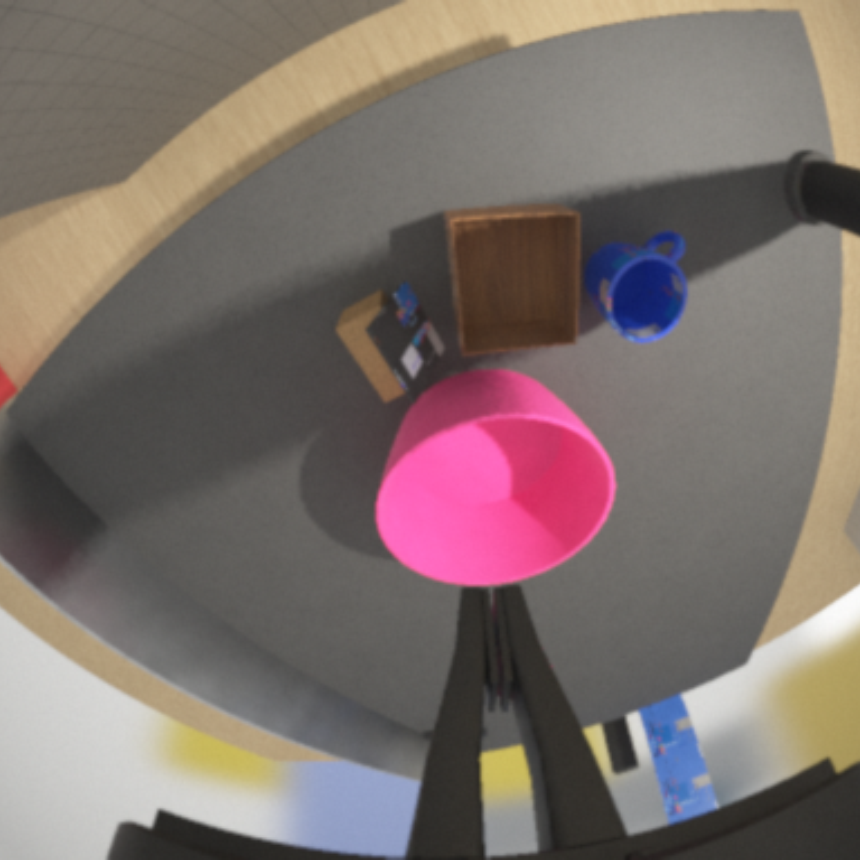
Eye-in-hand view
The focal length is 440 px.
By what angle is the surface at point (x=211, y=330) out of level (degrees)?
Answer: 0
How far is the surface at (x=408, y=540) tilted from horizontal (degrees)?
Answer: 82
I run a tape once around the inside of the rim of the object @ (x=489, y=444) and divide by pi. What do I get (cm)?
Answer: 22.4
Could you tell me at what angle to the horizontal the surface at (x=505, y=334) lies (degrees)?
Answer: 89
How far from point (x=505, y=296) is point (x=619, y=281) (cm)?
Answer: 11.6
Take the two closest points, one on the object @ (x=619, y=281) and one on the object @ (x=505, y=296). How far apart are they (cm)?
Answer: 2.1
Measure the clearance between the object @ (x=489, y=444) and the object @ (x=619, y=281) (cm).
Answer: 8.4
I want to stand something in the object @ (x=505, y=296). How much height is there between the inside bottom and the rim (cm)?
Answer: 5.8
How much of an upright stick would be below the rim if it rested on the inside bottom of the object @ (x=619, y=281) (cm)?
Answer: 6.6
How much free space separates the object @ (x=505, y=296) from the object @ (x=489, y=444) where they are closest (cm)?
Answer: 3.5
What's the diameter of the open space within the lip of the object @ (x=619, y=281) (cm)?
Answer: 7.3
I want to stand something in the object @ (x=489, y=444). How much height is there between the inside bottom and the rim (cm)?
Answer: 11.0
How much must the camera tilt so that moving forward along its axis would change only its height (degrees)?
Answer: 36
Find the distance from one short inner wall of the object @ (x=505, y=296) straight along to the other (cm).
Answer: 11.3
